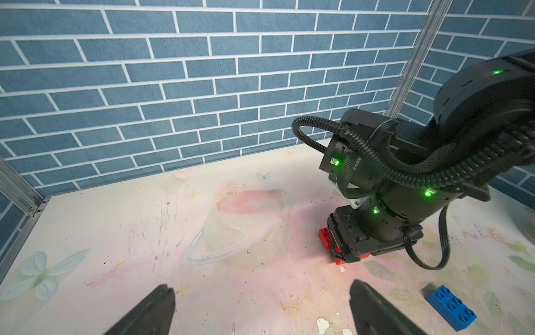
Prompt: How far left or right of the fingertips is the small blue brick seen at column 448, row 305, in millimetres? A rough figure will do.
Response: Right by 286mm.

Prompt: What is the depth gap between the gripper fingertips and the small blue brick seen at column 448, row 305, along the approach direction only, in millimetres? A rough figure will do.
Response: Approx. 111mm.

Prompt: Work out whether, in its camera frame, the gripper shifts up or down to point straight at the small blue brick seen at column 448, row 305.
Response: Down.

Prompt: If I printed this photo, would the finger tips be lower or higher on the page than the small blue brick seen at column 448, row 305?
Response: Higher.

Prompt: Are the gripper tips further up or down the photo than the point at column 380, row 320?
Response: Up.

